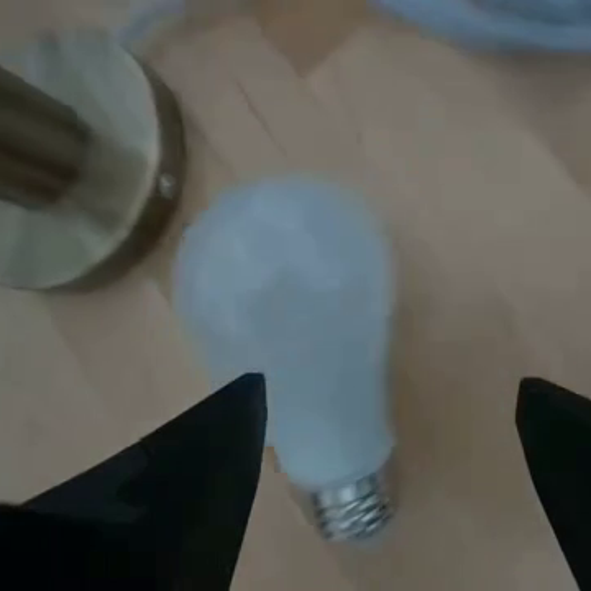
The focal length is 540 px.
Fingertips to the lightbulb near 291,329: how far? Use centimetres. -> 5.9 cm
